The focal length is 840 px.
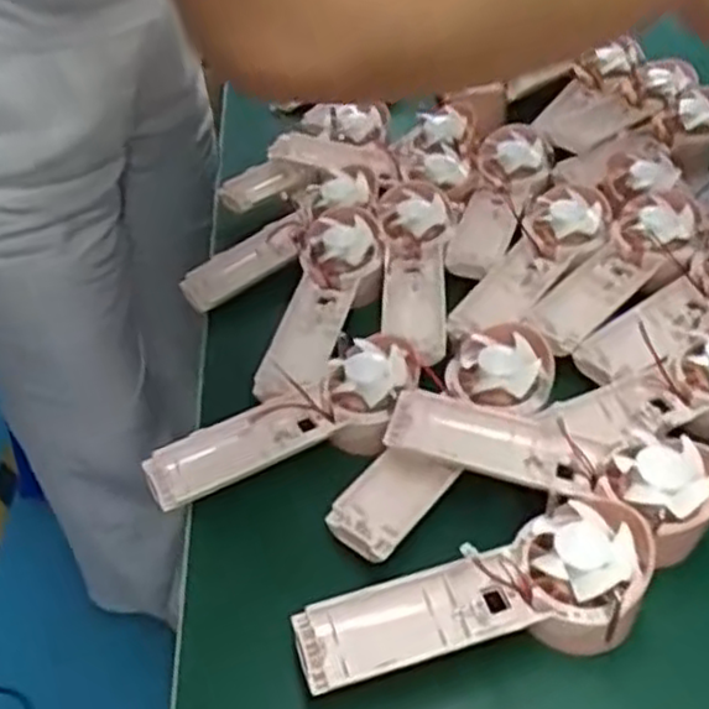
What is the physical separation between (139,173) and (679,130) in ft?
1.73

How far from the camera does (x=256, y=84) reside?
33.9 cm

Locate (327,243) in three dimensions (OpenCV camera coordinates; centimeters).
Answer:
(-2.0, -8.2, 61.6)

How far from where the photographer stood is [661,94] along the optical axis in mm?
787

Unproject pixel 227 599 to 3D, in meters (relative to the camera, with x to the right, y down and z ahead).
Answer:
(-0.071, 0.136, 0.471)

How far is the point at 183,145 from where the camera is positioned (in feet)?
2.97

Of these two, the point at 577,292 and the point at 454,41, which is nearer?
the point at 454,41

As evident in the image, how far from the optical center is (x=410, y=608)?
425mm

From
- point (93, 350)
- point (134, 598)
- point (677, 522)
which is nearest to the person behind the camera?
point (677, 522)

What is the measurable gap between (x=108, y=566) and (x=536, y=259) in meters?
0.75

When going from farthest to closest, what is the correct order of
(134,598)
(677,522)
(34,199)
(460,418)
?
(134,598) → (34,199) → (460,418) → (677,522)

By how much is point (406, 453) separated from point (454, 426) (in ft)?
0.11

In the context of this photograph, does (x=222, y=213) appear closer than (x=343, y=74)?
No

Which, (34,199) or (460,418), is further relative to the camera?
(34,199)

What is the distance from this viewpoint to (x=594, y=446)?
1.592 ft

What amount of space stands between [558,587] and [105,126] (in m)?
0.55

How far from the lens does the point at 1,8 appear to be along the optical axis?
0.58 m

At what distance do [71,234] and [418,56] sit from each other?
0.49 metres

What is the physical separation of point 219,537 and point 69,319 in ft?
1.18

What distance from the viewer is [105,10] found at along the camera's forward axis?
0.65 metres

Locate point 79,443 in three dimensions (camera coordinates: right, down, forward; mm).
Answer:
(-293, 95, 889)

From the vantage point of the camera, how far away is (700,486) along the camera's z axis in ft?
1.45

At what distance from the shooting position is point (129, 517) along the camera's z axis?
103.1 centimetres
